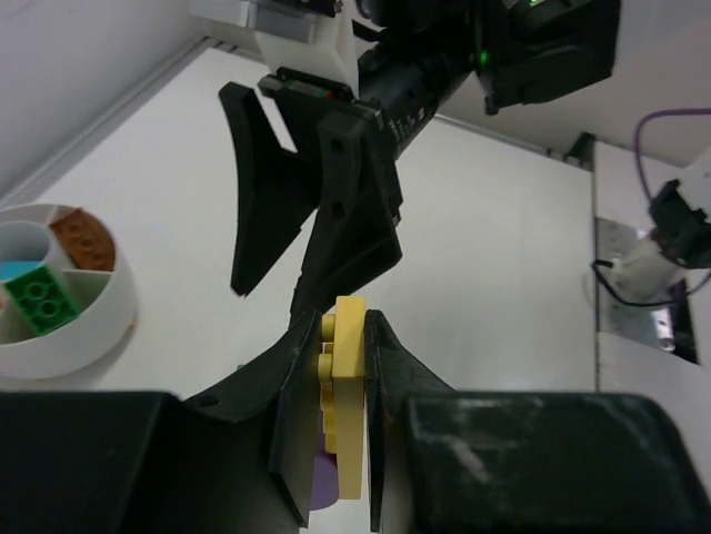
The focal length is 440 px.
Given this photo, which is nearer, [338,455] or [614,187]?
[338,455]

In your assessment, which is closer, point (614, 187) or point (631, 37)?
point (631, 37)

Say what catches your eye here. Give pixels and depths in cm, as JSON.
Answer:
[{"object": "dish", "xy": [78, 335], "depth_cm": 35.9}]

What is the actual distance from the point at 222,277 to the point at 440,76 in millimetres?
339

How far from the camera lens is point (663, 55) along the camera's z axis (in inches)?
25.50

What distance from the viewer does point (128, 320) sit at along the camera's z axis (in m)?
0.422

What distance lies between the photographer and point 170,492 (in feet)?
0.125

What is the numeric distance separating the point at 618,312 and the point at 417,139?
0.384m

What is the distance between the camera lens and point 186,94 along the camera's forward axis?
2.221 ft

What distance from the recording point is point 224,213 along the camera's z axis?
0.552 meters

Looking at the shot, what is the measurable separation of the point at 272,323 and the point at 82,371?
187mm

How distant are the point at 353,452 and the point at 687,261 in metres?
0.501

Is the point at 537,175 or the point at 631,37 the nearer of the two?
the point at 631,37

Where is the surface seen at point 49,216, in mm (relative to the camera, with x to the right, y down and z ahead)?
(-288, -53, 400)

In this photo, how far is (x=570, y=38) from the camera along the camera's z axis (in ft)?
0.785

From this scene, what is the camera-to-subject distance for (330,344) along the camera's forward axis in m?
0.135

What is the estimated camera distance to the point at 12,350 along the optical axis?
33.1 cm

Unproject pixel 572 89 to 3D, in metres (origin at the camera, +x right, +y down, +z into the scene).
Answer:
(0.127, -0.109, 0.255)
